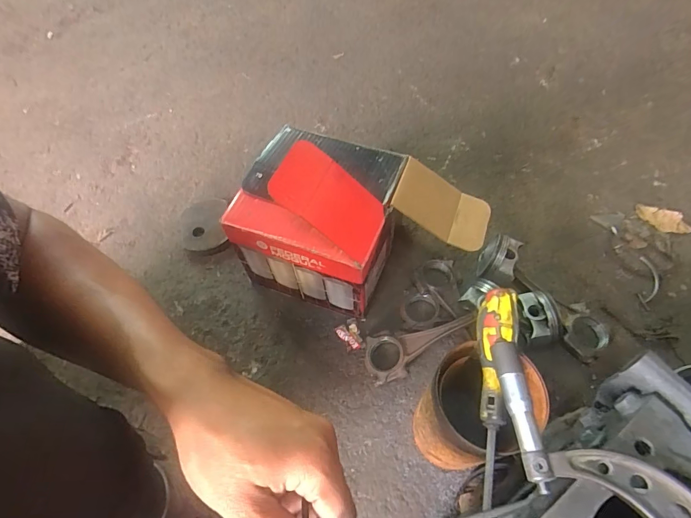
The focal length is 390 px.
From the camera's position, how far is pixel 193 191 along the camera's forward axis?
29.34 inches

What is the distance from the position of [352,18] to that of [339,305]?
0.85 m

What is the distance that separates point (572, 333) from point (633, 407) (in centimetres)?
30.3

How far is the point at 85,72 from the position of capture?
3.305 ft

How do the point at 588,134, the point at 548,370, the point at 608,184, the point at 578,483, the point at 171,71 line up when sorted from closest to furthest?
1. the point at 578,483
2. the point at 548,370
3. the point at 608,184
4. the point at 588,134
5. the point at 171,71

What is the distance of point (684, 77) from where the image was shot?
84.0cm

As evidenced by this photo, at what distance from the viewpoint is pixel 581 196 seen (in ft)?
2.25

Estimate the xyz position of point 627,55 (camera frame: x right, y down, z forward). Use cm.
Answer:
(63.6, -46.0, 88.9)

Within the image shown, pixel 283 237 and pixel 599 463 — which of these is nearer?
pixel 599 463

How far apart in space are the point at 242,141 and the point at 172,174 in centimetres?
15.5

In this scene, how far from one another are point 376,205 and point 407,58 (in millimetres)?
597

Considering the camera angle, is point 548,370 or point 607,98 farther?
point 607,98

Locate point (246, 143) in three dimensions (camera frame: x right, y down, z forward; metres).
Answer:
(-0.205, -0.242, 0.821)

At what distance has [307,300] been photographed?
60.3 centimetres

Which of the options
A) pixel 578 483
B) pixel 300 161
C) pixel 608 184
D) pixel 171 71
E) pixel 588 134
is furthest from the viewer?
pixel 171 71

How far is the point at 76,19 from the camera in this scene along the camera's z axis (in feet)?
3.87

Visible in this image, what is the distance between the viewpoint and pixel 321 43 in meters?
1.00

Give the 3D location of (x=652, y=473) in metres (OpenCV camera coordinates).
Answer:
(0.182, 0.127, 0.233)

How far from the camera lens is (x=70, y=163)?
825mm

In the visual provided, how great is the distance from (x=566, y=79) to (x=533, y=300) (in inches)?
23.26

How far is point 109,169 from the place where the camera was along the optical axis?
80.7 cm

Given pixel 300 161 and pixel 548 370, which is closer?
pixel 300 161

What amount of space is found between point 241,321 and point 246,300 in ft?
0.12
